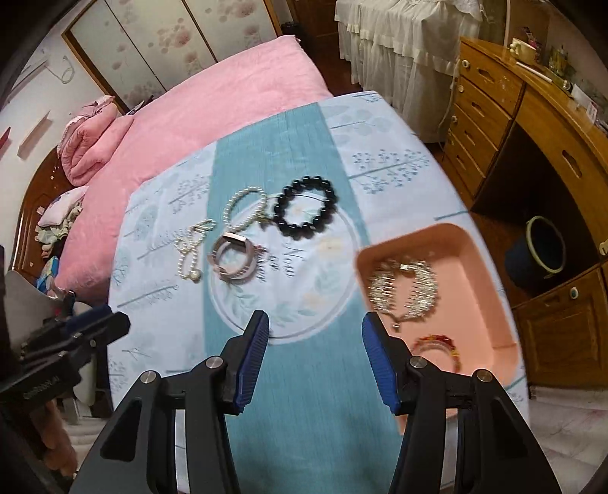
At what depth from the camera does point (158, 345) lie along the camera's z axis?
286 millimetres

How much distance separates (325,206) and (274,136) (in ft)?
0.686

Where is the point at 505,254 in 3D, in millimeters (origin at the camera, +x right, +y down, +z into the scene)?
(895, -35, 821)

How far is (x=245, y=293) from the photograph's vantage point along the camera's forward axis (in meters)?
0.285

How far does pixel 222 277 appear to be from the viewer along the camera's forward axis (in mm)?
299

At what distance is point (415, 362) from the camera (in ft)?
0.243

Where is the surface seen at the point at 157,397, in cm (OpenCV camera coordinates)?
(-5.1, 4.4, 5.4)

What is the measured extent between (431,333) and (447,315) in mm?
26

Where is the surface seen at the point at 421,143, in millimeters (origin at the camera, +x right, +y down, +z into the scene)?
(175, -191, 315)

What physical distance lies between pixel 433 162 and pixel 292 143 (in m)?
0.237

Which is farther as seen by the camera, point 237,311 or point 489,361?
point 237,311

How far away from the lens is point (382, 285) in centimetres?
24.0

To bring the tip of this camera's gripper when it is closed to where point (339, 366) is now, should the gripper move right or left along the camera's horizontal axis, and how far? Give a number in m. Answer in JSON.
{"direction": "right", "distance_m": 0.026}

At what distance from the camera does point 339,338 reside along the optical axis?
0.788ft

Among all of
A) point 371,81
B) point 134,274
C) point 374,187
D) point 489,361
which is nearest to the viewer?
point 489,361

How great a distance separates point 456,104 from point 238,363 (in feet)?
3.753

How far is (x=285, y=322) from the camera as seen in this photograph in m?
0.260

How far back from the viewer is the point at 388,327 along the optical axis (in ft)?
0.751

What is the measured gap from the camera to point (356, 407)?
20.7 cm

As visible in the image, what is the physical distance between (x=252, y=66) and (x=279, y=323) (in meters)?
1.392

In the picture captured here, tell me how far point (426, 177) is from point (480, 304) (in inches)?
7.37

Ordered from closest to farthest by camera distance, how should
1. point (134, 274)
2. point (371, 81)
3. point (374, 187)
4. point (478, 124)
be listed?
point (374, 187) < point (134, 274) < point (478, 124) < point (371, 81)

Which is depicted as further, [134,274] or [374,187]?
[134,274]

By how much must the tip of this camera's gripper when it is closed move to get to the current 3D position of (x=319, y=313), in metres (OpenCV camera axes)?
(0.006, 0.021, 0.126)

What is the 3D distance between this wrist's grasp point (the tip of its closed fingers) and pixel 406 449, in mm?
91

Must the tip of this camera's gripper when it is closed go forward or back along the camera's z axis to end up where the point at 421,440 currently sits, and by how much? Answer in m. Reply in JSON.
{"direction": "back", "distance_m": 0.087}

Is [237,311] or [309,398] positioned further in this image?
[237,311]
